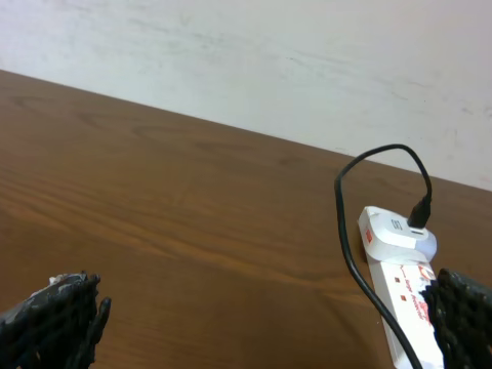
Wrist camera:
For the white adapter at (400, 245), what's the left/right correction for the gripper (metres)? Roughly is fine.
0.14 m right

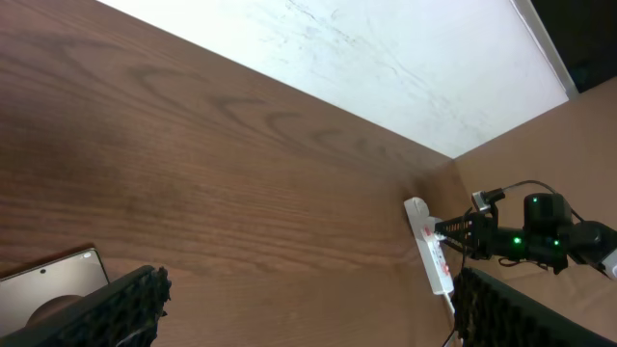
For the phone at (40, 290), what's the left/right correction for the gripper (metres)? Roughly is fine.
0.21 m left

